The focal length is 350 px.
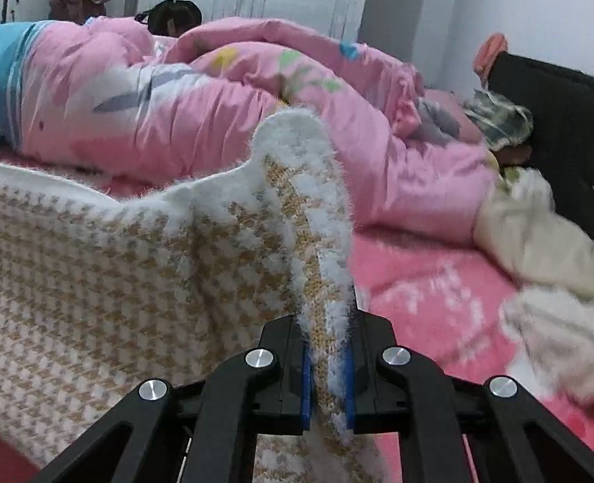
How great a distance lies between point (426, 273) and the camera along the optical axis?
50.2 centimetres

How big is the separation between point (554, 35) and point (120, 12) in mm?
3064

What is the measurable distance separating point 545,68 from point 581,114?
329 mm

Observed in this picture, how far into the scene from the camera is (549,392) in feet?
1.036

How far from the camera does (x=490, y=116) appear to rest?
1.024 meters

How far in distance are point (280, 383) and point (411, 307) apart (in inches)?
15.77

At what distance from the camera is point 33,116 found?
58.0 centimetres

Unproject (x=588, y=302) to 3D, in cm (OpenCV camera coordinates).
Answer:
(41.4, 10.2, 36.1)

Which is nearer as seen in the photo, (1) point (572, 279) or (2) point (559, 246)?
(1) point (572, 279)

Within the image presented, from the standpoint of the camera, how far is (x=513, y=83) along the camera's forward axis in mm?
1079

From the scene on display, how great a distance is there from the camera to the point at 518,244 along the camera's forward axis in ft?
1.703

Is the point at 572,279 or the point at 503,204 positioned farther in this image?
the point at 503,204

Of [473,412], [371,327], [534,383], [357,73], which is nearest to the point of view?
[473,412]

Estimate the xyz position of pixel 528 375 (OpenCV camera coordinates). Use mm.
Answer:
(287, 180, 344)

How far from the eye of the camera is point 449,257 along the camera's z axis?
0.541 metres

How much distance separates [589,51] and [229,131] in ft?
3.657

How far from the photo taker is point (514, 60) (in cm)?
108.5

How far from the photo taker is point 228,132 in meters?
0.573

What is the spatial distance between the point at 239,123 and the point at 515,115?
927mm

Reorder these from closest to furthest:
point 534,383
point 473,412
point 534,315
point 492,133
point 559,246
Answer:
point 473,412
point 534,383
point 534,315
point 559,246
point 492,133

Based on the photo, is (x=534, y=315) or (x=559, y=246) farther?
(x=559, y=246)

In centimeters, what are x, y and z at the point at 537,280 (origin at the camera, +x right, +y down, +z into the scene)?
(37.7, 7.1, 44.8)

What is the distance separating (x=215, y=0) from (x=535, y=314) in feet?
7.558
